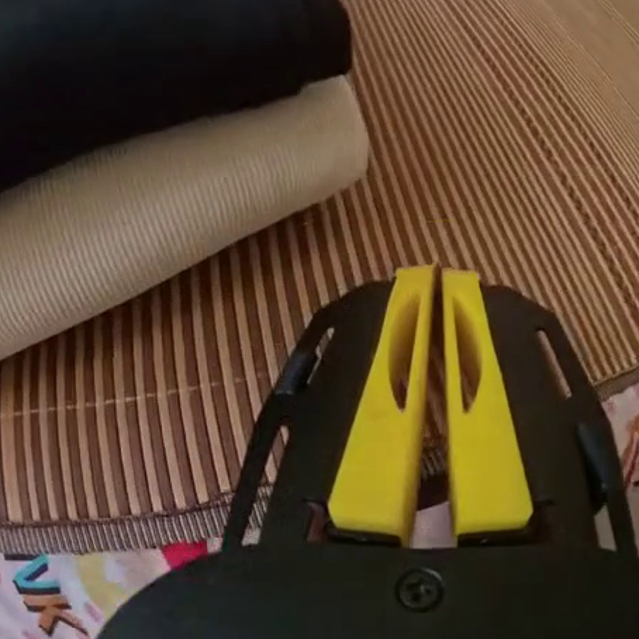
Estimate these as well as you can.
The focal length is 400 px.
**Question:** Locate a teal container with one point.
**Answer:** Not found.

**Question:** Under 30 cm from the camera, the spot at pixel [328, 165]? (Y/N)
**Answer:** Y.

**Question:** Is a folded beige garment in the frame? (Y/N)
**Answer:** Y.

